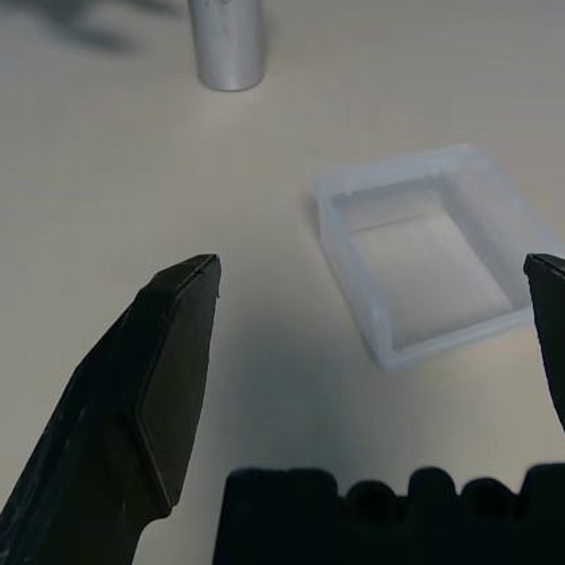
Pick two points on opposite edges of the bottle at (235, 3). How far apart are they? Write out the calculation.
True size ≈ 5.1 cm
Edges: (190, 8), (262, 1)
Size in the image = sqrt((262 - 190)^2 + (8 - 1)^2) = 72 px
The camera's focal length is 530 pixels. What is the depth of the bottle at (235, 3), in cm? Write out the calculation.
Distance = focal length * true size / size in the image = 530 * 5.1 / 72 = 37.5 cm
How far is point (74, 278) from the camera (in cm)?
27.2
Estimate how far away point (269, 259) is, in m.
0.289
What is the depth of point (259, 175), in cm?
33.6
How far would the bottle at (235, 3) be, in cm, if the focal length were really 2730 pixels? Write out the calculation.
Distance = focal length * true size / size in the image = 2730 * 5.1 / 72 = 193.4 cm
